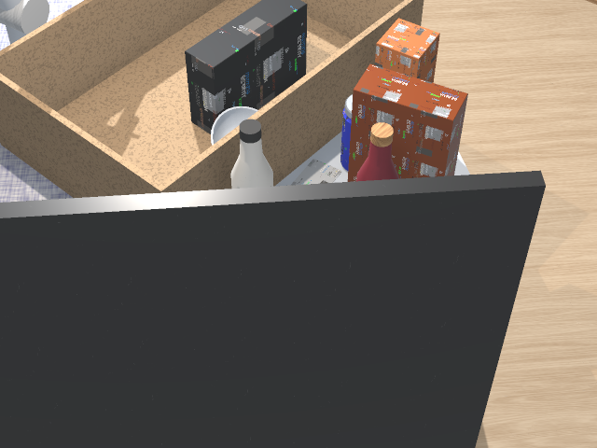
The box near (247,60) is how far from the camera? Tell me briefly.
Along the camera's viewing axis, the box near (247,60) is 1.65 meters out.
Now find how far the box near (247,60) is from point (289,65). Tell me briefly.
Taking depth into account, point (289,65) and the box near (247,60) are 0.12 meters apart.
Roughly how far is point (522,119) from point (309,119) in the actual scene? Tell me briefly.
The actual distance between point (522,119) and point (309,119) is close to 1.42 meters.
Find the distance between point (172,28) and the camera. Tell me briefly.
From where the picture was taken, point (172,28) is about 1.87 meters away.
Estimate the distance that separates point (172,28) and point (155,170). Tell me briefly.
A straight line from point (172,28) to point (155,170) would be 0.34 meters long.
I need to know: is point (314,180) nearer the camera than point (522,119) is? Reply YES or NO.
YES
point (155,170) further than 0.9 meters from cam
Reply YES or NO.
YES
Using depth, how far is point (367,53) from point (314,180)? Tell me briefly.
Between point (367,53) and point (314,180), the distance is 0.22 meters.
